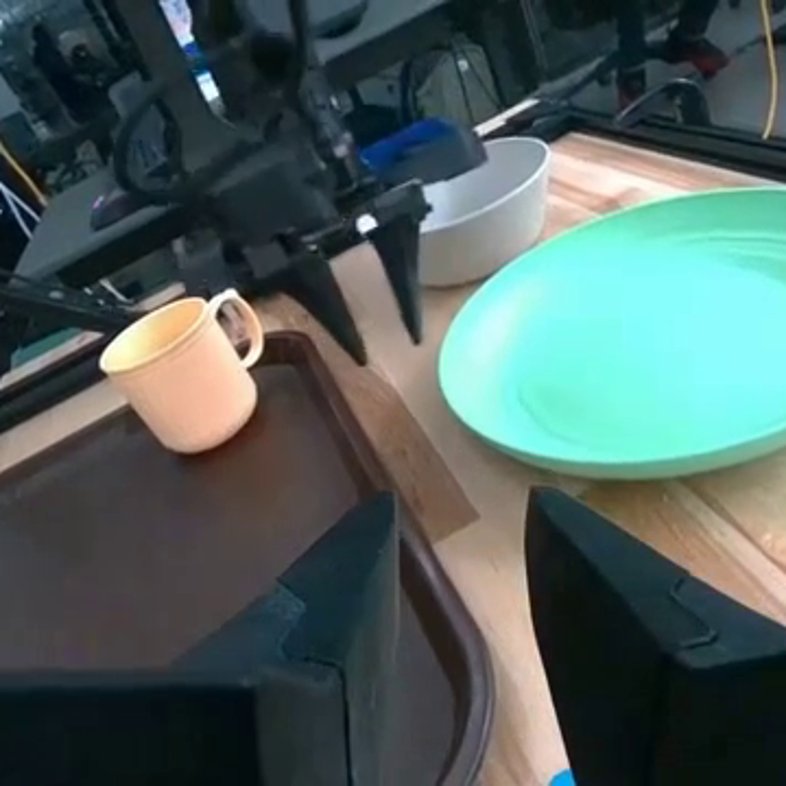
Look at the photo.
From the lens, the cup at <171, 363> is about forty-eight centimetres away.
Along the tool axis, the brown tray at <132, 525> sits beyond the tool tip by thirty-three centimetres.
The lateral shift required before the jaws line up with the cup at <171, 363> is sixteen centimetres left.
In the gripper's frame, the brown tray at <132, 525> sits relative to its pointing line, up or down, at twenty centimetres down.
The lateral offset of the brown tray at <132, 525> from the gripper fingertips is nineteen centimetres left.
